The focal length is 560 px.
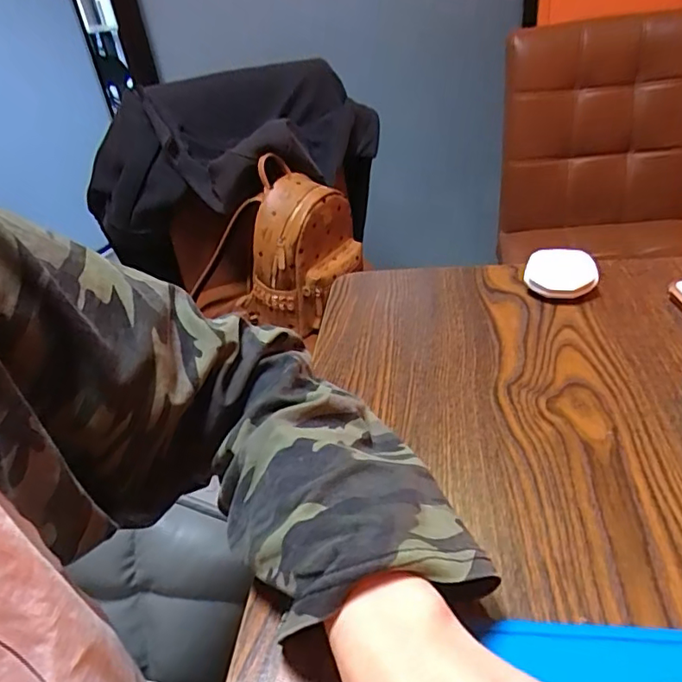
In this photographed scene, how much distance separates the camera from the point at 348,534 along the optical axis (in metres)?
0.234

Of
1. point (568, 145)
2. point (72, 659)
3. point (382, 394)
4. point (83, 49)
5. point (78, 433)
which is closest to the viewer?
point (72, 659)

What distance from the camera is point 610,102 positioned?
3.746ft

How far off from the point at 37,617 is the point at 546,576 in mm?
235

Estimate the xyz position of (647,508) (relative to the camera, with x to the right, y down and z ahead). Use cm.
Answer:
(16.9, 9.2, 30.7)

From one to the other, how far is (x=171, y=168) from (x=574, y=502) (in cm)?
94.3

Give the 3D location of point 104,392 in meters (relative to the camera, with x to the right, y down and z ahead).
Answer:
(-0.118, 0.026, 0.278)

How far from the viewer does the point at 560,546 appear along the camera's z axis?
0.960ft

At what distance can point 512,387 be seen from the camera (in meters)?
0.399

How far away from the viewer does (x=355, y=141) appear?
48.43 inches

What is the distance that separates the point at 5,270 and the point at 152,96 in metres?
0.929

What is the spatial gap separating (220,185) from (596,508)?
2.857 feet

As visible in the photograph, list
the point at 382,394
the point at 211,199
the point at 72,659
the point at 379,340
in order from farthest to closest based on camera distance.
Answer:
the point at 211,199
the point at 379,340
the point at 382,394
the point at 72,659

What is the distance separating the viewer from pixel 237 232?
1.019 meters

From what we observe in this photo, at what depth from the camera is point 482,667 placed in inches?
7.58

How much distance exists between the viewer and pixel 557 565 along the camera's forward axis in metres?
0.283

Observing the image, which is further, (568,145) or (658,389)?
(568,145)

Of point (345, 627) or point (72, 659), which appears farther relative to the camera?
point (72, 659)

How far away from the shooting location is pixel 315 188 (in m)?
0.981

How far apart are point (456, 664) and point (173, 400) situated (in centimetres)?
18.9

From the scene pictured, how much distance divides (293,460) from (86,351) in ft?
0.369

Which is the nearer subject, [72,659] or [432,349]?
[72,659]

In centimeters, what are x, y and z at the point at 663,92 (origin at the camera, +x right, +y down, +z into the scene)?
(63.4, -48.8, 109.5)
